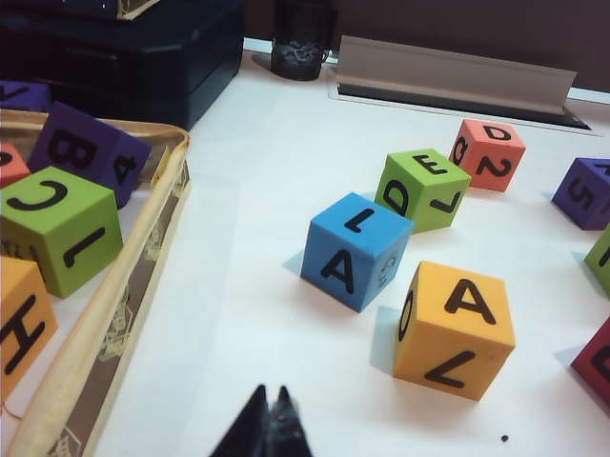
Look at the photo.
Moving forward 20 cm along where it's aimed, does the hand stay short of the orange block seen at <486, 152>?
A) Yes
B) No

A) Yes

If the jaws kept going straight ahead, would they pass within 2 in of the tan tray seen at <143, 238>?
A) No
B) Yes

A) No

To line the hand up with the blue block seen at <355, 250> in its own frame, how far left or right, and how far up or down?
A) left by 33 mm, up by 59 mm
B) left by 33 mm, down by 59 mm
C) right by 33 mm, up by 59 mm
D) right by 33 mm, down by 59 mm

D) right by 33 mm, down by 59 mm

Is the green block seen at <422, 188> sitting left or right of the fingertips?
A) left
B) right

B) right

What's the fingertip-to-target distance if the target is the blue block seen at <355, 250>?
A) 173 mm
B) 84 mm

A) 173 mm

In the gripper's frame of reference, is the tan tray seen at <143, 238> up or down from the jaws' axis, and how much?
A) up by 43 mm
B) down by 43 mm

B) down by 43 mm

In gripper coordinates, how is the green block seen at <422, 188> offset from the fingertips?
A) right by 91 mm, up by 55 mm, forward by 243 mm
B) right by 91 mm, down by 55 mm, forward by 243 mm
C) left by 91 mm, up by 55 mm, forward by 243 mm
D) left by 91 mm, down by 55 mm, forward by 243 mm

B) right by 91 mm, down by 55 mm, forward by 243 mm

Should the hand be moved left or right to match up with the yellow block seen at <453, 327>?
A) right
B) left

A) right

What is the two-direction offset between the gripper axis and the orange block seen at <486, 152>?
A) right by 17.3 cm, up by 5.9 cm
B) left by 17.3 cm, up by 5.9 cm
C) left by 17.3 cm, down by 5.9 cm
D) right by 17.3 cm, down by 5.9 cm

D) right by 17.3 cm, down by 5.9 cm

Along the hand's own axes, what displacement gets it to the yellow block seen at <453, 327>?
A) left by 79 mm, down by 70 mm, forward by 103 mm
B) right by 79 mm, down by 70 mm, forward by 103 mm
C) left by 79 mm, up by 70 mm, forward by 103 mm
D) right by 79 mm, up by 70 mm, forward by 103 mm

B) right by 79 mm, down by 70 mm, forward by 103 mm

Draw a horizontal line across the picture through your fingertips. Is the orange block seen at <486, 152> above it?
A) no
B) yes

B) yes

